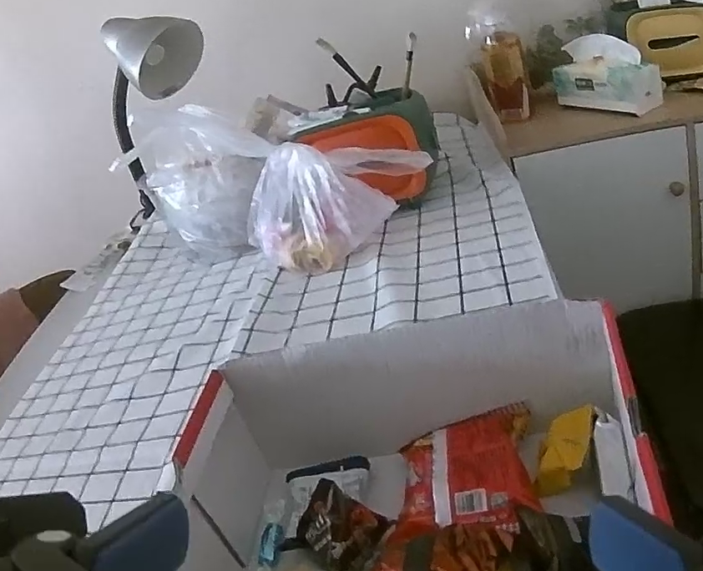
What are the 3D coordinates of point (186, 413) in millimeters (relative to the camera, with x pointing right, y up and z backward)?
(-164, -123, -590)

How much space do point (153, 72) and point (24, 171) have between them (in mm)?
579

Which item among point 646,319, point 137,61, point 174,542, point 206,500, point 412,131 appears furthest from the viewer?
point 646,319

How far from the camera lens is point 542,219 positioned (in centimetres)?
91.2

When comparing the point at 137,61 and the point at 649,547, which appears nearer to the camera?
the point at 649,547

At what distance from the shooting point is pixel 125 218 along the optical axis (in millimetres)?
1304

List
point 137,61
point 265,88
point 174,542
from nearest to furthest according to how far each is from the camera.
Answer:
point 174,542 < point 137,61 < point 265,88

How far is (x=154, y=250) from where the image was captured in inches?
40.59

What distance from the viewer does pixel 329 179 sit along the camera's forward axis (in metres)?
0.705

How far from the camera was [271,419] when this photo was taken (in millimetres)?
453

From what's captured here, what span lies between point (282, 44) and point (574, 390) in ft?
3.091

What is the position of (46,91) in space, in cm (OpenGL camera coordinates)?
(-64.9, 42.6, -117.1)

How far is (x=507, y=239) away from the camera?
2.254 ft

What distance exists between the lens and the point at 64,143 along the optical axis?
122.7cm

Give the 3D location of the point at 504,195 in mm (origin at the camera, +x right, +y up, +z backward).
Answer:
(195, 118, -783)

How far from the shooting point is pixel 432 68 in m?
1.123

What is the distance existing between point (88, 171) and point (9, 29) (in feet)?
1.232

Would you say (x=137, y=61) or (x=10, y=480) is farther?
(x=137, y=61)

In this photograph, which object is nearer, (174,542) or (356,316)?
(174,542)

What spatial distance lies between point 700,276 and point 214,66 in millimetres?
968

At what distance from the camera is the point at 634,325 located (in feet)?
3.112

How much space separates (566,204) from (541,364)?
569 millimetres

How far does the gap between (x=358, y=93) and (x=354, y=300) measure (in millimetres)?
343
